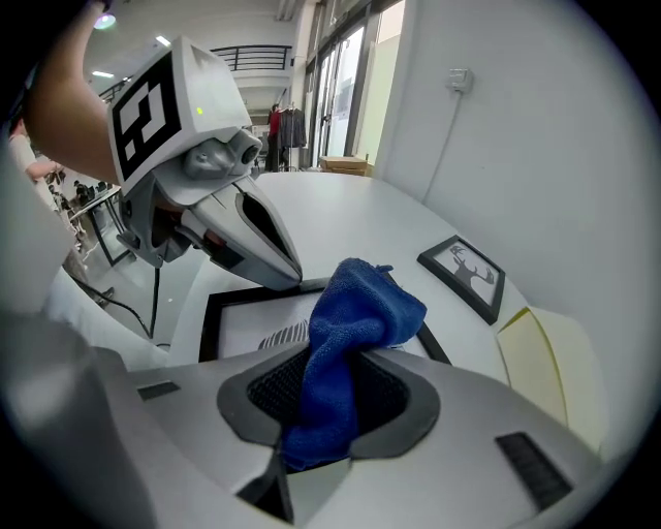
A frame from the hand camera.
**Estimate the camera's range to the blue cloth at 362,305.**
About 0.102 m

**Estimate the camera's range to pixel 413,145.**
About 0.540 m

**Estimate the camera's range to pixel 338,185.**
About 0.529 m

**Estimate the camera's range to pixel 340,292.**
About 0.106 m

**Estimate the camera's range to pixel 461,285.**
About 0.188 m

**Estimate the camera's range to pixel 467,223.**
About 0.412 m

